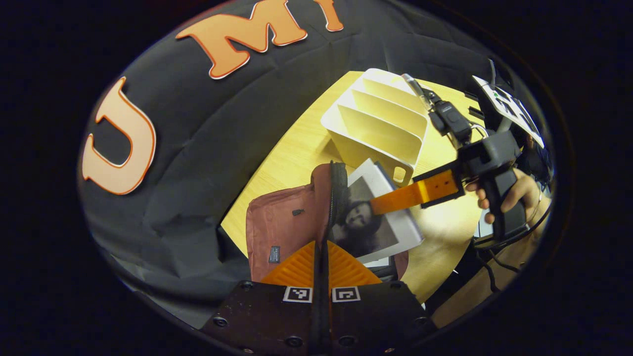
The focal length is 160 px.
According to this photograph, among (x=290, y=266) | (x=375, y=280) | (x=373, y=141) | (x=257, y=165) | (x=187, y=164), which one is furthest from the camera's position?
(x=257, y=165)

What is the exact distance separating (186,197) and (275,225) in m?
0.288

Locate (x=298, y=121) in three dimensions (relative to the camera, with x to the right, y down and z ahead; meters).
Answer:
(-0.070, -0.289, 0.628)

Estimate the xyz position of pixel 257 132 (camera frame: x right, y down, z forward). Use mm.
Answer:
(-192, -183, 480)

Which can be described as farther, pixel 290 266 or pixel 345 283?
pixel 290 266

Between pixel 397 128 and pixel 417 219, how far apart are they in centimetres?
25.2

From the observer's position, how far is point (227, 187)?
1.580 feet

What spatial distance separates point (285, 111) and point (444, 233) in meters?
0.679

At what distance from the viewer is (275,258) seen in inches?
12.53

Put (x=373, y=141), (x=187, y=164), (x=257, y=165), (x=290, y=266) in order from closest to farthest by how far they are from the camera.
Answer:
1. (x=290, y=266)
2. (x=187, y=164)
3. (x=373, y=141)
4. (x=257, y=165)

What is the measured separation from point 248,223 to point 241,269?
0.241 metres

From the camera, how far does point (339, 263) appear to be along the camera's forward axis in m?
0.103

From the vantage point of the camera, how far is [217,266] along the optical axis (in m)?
0.378

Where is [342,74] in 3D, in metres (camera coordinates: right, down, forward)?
(0.152, -0.670, 0.677)

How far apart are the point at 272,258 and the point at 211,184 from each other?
1.010 ft

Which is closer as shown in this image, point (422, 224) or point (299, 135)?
point (422, 224)

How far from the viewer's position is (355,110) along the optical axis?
1.112 ft

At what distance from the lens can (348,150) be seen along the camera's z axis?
0.377 m

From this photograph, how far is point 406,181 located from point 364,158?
11.8 cm

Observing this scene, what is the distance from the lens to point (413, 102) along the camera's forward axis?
35.5 cm

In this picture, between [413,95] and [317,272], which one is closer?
[317,272]

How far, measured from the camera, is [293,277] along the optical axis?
3.39 inches

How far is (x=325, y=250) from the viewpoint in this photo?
123mm
